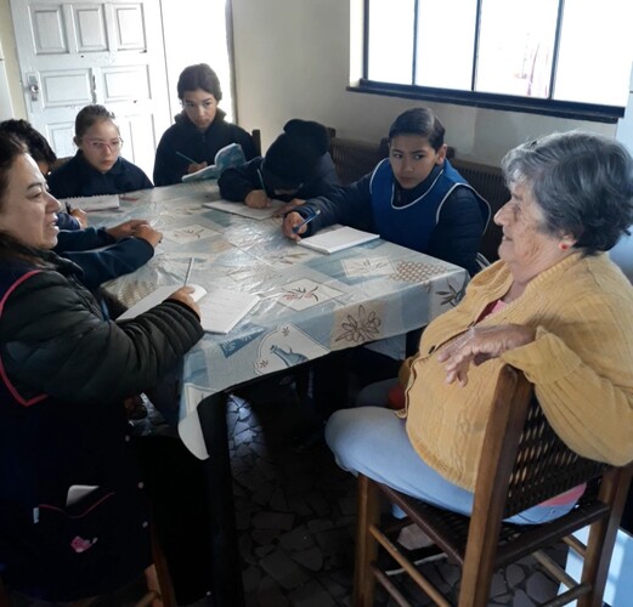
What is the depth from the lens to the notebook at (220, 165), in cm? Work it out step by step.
Edge pixels: (182, 181), (242, 149)
Real size parallel to the image plane: about 28.5 cm
Apparent size = sqrt((242 - 182)^2 + (181 - 149)^2) = 68 px
Focal length: about 630 px
Depth = focal length * real size / apparent size = 630 * 28.5 / 68 = 264.0 cm
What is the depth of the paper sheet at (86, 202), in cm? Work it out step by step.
Edge pixels: (61, 203), (119, 198)
Real size parallel to the image plane: about 21.2 cm
Apparent size = sqrt((119 - 61)^2 + (203 - 198)^2) = 58 px
Depth = focal length * real size / apparent size = 630 * 21.2 / 58 = 230.3 cm
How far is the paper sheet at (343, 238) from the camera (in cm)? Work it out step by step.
Edge pixels: (298, 242), (378, 236)
Real size parallel to the image plane: about 23.2 cm
Apparent size = sqrt((378 - 298)^2 + (242 - 236)^2) = 80 px
Depth = focal length * real size / apparent size = 630 * 23.2 / 80 = 182.7 cm
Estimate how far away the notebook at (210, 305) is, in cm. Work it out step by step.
Edge pixels: (118, 318), (258, 297)
Real size parallel to the image plane: about 31.2 cm
Apparent size = sqrt((258 - 118)^2 + (318 - 297)^2) = 142 px
Depth = focal length * real size / apparent size = 630 * 31.2 / 142 = 138.4 cm
